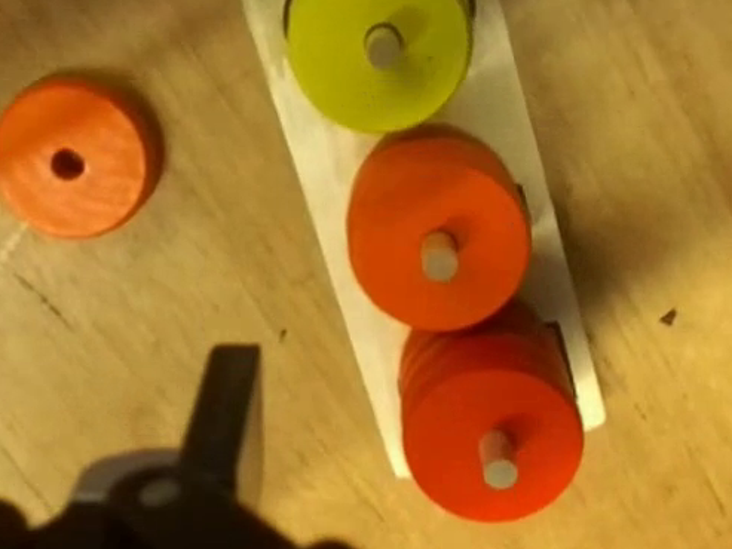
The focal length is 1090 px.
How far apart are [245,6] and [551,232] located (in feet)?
0.283

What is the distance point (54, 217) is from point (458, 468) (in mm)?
107

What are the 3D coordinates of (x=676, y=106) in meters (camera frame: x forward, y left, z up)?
(0.250, -0.071, 0.039)

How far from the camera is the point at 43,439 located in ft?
0.910

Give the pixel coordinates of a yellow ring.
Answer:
(370,73)

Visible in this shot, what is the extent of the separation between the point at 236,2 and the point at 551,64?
72 mm

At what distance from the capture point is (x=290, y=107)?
0.239 m

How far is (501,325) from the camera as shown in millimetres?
231

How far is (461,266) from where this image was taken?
21.5 centimetres

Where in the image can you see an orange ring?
(69, 183)

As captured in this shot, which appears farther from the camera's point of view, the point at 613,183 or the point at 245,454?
the point at 613,183

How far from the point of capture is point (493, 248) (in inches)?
8.43

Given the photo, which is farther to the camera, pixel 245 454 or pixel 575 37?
pixel 575 37

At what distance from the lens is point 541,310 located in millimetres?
256

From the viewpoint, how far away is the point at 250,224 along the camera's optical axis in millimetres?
259

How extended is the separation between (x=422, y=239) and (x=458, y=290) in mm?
13

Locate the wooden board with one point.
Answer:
(348,147)

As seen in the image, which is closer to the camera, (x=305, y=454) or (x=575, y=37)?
(x=575, y=37)

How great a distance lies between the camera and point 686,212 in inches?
10.19

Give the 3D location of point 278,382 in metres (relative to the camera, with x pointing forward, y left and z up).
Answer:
(0.273, 0.022, -0.027)
